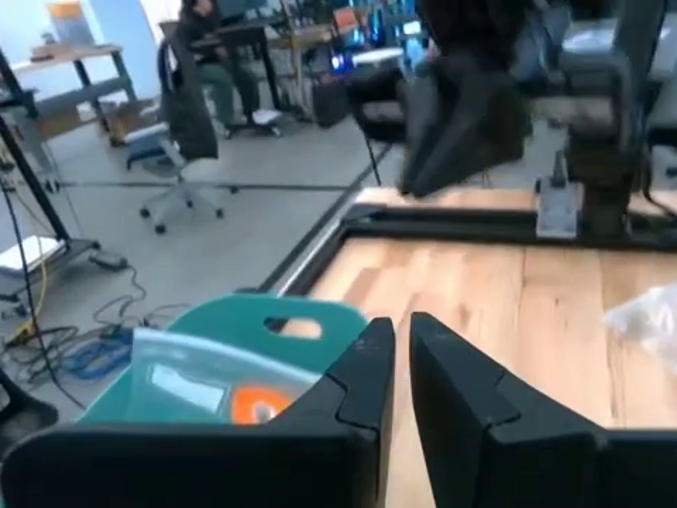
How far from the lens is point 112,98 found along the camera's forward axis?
15.163 feet

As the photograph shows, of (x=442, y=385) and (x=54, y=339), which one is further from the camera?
(x=54, y=339)

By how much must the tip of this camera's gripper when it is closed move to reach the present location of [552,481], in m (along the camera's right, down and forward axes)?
(0.005, 0.002, -0.066)

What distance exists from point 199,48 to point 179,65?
1.636 metres

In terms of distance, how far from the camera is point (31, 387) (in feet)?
6.232

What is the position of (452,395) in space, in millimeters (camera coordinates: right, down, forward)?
(18, 23, 71)

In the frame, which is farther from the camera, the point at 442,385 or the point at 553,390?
the point at 553,390

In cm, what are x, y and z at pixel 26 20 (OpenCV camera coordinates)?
(-260.5, -195.1, 393.7)

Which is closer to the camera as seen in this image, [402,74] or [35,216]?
[402,74]

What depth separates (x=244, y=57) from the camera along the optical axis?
4383 mm

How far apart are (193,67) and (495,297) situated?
8.823 feet

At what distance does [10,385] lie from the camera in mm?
1670

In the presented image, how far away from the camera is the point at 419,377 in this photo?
9.1 cm

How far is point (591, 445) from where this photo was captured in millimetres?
37

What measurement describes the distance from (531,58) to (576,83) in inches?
1.60

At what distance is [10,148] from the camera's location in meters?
2.457

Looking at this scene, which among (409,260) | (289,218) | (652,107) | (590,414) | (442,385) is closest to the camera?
(442,385)

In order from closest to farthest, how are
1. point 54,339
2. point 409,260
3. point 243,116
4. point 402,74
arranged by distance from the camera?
point 402,74
point 409,260
point 54,339
point 243,116

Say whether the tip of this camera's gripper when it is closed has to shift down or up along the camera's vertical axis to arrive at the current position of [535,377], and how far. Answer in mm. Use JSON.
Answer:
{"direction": "down", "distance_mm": 100}

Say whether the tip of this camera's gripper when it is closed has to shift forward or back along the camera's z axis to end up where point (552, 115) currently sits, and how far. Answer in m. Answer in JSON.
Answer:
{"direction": "forward", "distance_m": 0.153}

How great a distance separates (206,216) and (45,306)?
41.60 inches

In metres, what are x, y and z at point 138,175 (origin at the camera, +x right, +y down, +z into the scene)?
(-1.730, -0.680, 4.060)

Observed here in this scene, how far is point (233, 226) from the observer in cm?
288.5

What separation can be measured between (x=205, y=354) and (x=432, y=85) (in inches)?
8.53

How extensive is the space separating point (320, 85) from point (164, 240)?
2.216 metres

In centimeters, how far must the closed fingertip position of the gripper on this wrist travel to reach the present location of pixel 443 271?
51.4

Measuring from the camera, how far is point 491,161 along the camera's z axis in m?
0.277
